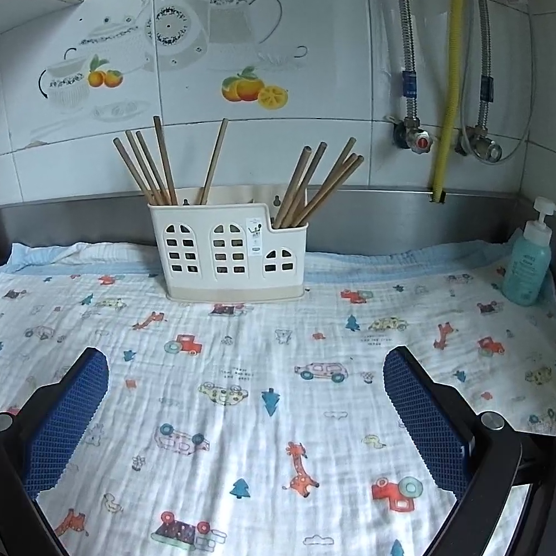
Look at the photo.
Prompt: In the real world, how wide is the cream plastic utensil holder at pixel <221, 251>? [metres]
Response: The width across the cream plastic utensil holder at pixel <221, 251> works out to 0.190 metres.

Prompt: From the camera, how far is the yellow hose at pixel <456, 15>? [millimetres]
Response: From where the picture was taken, the yellow hose at pixel <456, 15> is about 324 millimetres away.

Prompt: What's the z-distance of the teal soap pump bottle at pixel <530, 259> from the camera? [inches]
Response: The estimated depth of the teal soap pump bottle at pixel <530, 259> from the camera is 14.5 inches.

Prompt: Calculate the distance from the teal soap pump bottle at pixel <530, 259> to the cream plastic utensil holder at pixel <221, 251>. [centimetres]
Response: Measured point to point, the teal soap pump bottle at pixel <530, 259> and the cream plastic utensil holder at pixel <221, 251> are 44.7 centimetres apart.

